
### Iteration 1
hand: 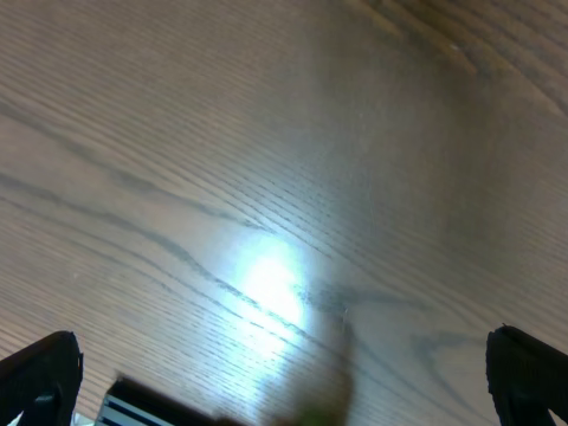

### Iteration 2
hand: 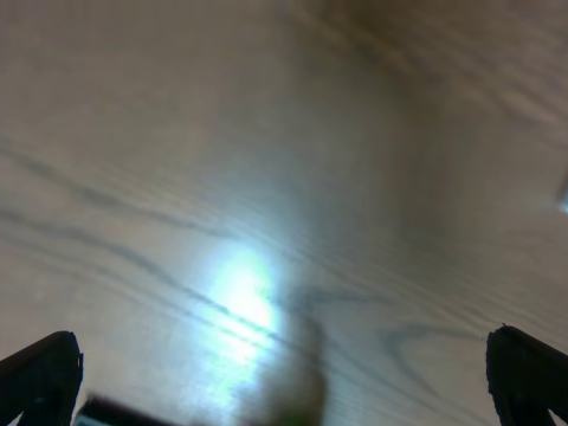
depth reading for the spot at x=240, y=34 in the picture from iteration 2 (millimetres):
307
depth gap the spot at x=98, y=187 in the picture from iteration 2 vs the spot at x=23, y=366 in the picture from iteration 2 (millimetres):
260
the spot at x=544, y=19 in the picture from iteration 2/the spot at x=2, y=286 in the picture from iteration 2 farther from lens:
spot at x=2, y=286 in the picture from iteration 2
